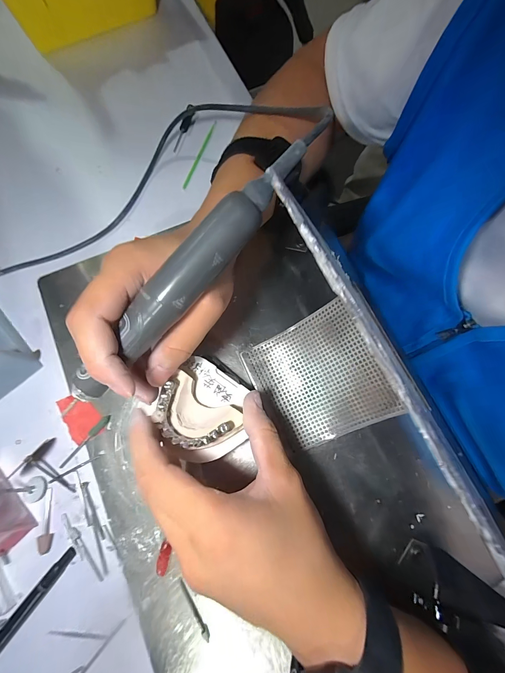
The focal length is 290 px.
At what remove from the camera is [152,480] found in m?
0.158

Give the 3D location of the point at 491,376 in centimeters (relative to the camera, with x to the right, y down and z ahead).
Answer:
(18.4, 3.1, 22.6)

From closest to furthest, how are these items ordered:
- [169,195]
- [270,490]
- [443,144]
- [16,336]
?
[270,490] → [443,144] → [16,336] → [169,195]

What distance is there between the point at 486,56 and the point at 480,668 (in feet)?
1.177

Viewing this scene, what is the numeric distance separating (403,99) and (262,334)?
228 mm

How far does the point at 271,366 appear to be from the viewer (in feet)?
0.856

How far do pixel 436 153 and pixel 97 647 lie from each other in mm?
442

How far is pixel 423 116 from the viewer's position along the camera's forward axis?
22.5 centimetres

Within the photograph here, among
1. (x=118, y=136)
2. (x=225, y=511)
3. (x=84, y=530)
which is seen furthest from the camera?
(x=118, y=136)

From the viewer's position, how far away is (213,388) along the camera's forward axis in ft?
0.761

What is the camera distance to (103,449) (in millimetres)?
249

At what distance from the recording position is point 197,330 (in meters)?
0.187

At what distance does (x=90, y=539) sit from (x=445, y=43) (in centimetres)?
44.4

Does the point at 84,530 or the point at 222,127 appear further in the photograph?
the point at 222,127

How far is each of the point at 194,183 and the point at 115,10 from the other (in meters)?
0.264

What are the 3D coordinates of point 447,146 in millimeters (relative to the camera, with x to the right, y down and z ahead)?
(137, -134, 206)

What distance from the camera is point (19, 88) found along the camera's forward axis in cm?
35.1

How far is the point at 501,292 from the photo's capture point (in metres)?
0.199

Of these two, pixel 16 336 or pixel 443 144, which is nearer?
pixel 443 144

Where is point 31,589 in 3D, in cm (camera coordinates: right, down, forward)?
(-16.6, 19.1, 22.0)

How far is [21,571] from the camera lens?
0.226 metres

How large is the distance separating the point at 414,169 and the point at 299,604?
30.8 centimetres
